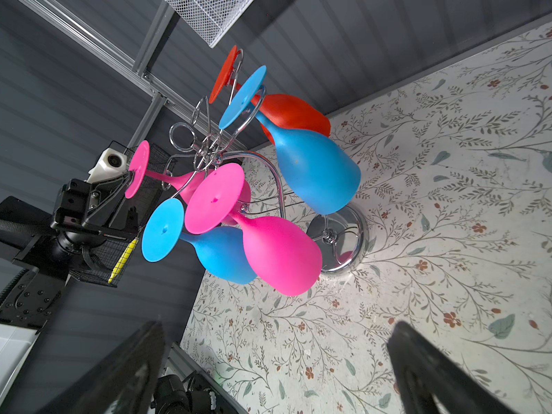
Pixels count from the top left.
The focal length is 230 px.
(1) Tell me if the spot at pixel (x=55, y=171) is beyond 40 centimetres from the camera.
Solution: yes
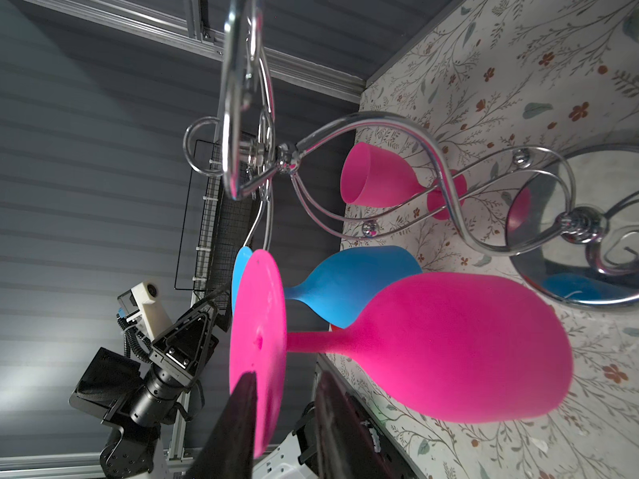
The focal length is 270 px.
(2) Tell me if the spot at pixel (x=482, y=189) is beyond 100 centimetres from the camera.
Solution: no
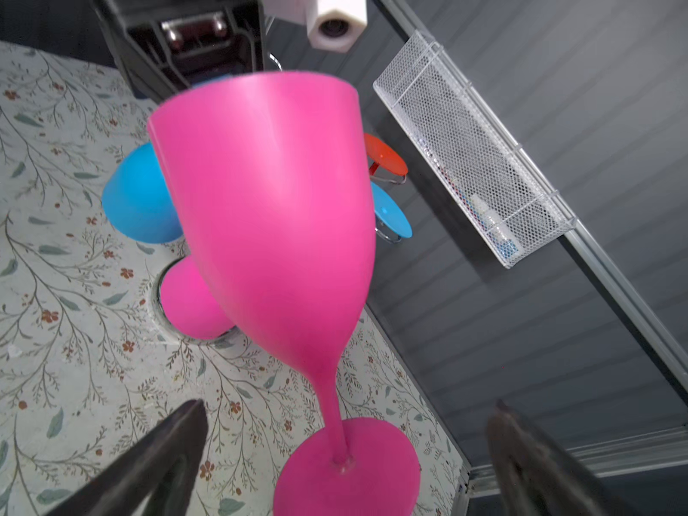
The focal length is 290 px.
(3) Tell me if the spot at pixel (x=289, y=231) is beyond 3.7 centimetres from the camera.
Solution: yes
